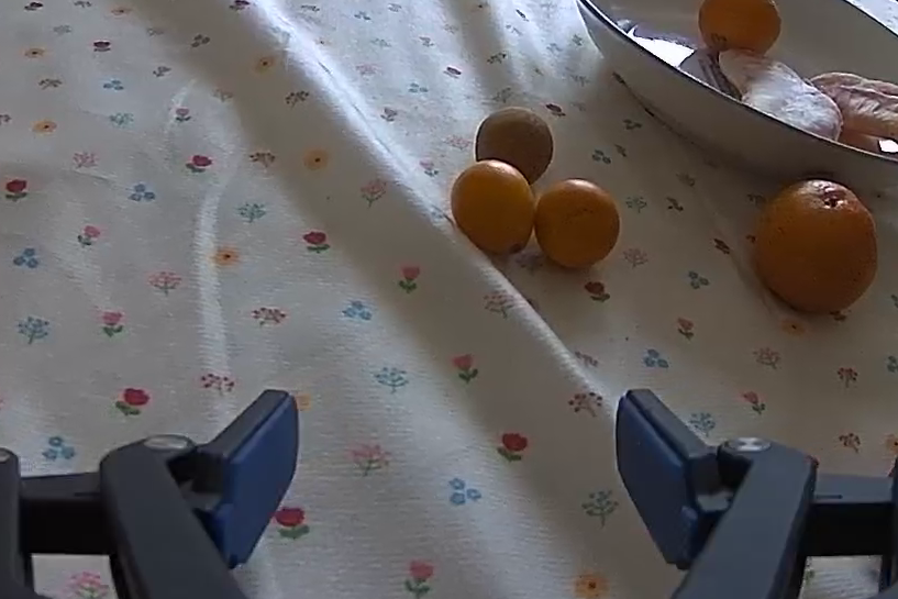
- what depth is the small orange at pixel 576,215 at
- That's 23.0 centimeters.
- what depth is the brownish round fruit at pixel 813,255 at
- That's 23.4 centimeters.
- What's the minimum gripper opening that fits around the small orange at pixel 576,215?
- Best guess: 2.4 centimeters.
